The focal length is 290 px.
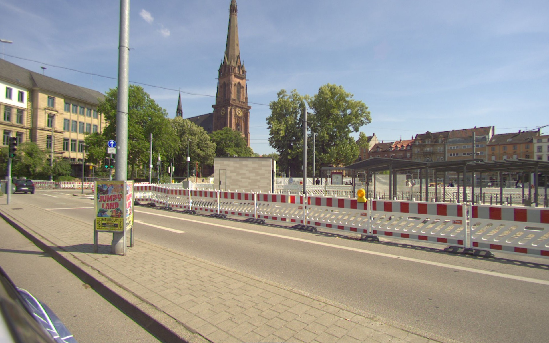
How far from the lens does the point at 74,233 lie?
22.7 ft

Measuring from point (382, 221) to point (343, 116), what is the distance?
5104 cm

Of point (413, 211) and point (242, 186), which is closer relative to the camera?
point (413, 211)

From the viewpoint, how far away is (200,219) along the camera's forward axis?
1136 centimetres

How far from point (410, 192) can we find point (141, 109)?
5760 cm

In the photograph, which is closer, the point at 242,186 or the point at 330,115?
the point at 242,186

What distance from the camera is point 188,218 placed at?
11358 millimetres

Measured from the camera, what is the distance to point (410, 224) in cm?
994

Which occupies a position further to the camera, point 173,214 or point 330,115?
point 330,115

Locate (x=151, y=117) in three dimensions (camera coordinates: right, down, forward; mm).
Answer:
(-24725, -10713, 59648)

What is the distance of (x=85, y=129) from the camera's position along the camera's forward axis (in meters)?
69.1

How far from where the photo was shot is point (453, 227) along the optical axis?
1086 cm

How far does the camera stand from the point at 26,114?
2283 inches

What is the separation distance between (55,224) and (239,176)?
10550 mm

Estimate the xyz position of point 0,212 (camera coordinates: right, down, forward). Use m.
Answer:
(-11.17, 1.68, 11.82)

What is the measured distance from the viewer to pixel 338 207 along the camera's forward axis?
823 centimetres

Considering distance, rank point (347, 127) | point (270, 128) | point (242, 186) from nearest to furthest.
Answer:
point (242, 186)
point (347, 127)
point (270, 128)

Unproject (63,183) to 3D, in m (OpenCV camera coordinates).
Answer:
(-31.63, 1.93, 43.60)

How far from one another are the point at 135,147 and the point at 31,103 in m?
24.7

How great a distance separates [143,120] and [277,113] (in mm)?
27207

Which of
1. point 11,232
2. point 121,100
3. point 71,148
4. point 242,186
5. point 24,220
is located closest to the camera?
point 121,100

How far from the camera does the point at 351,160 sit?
6006cm

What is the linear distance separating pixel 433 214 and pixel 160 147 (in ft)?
199
